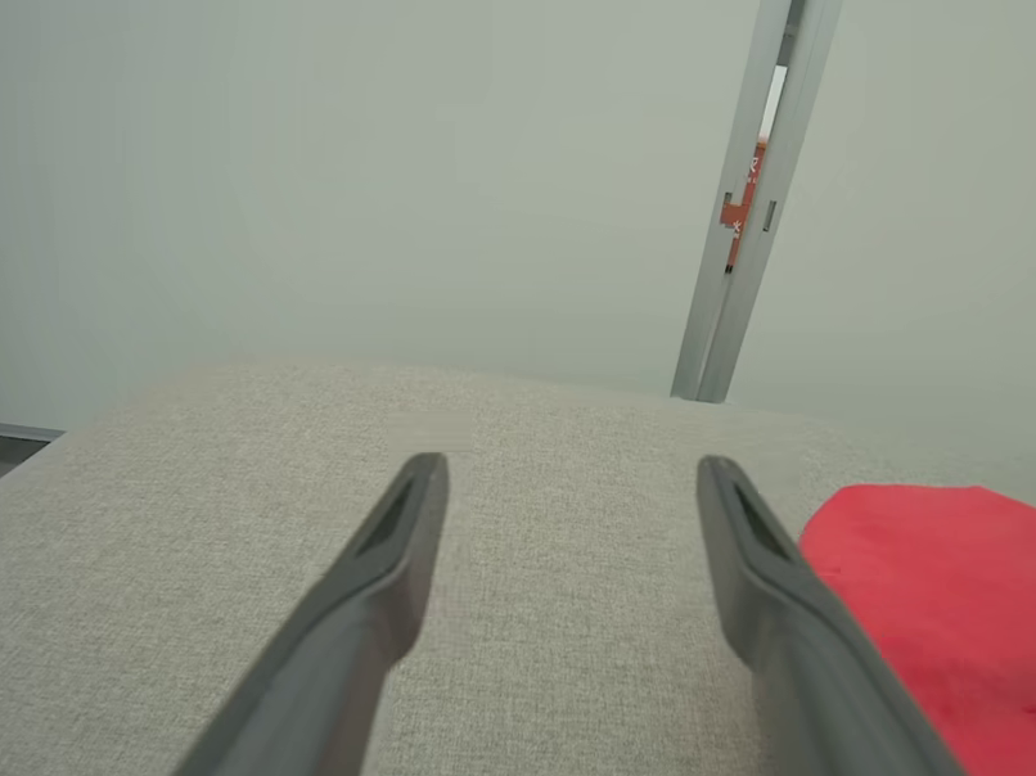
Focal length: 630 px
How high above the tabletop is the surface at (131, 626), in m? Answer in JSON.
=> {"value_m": 0.000}
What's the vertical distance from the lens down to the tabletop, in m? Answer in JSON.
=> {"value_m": 0.207}
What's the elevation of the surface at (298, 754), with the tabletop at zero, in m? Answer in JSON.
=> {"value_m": 0.147}
